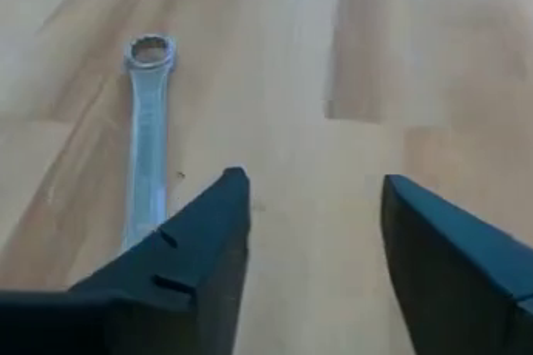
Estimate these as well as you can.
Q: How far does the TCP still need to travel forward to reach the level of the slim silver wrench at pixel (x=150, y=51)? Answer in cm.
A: about 12.2 cm
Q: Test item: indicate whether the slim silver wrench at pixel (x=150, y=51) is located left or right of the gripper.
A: left
